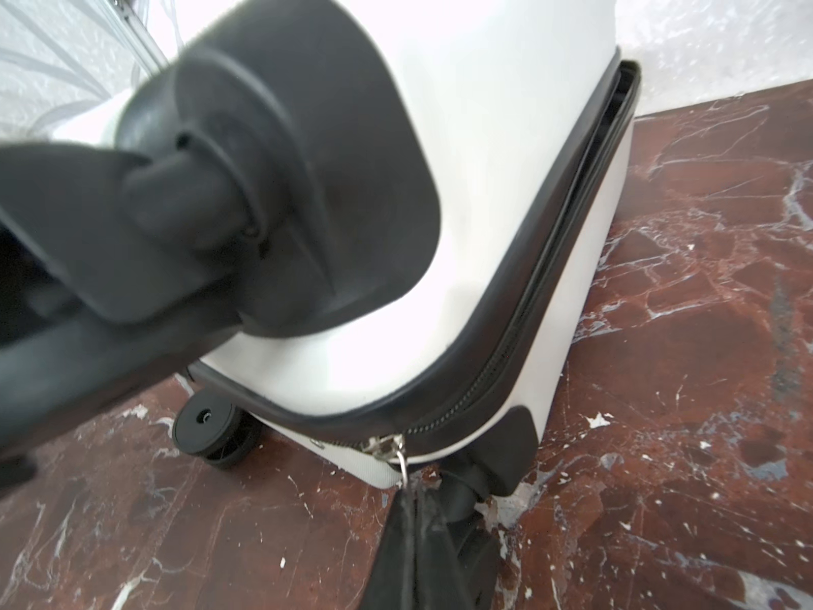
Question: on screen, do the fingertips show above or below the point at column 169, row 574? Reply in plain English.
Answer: The fingertips appear above the point at column 169, row 574 in the picture.

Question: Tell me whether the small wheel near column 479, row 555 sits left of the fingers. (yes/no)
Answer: No.

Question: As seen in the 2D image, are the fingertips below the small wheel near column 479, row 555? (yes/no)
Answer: No.

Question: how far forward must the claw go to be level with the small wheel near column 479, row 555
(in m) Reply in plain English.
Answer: Depth-wise, along the approach, the small wheel near column 479, row 555 lies in front of the fingers by 0.032 m.

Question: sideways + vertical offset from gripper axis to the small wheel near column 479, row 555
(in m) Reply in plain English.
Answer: To center the small wheel near column 479, row 555 on the tool axis, the gripper moves 0.033 m right and 0.080 m down.

